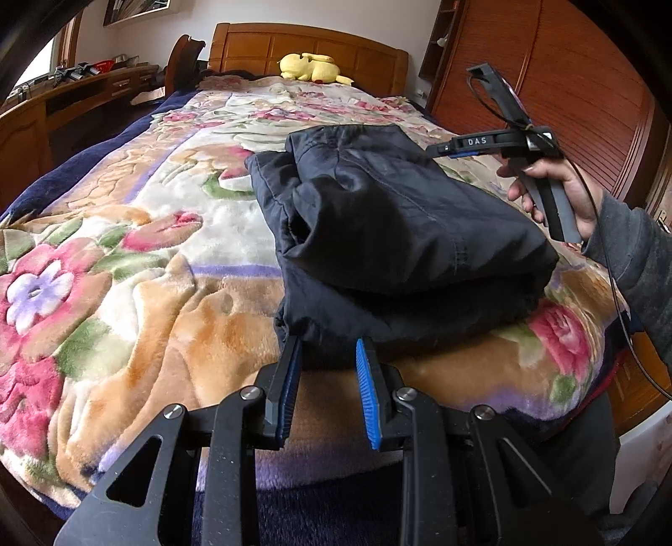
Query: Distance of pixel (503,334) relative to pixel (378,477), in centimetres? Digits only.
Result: 16.1
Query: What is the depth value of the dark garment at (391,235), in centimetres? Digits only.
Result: 12.4
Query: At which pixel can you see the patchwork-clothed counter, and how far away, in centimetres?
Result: Not in view
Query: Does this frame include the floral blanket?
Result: Yes
